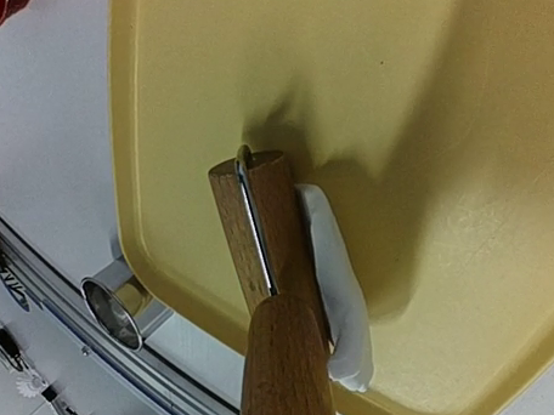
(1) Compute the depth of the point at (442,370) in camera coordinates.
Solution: Approx. 0.168m
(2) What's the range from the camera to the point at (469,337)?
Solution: Approx. 0.152m
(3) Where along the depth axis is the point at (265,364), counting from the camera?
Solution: Approx. 0.107m
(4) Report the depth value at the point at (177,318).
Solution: Approx. 0.279m
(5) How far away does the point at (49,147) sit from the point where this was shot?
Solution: Approx. 0.273m
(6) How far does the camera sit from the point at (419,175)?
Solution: Approx. 0.134m
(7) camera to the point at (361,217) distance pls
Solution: Approx. 0.155m
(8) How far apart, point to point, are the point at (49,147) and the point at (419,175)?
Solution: Approx. 0.256m
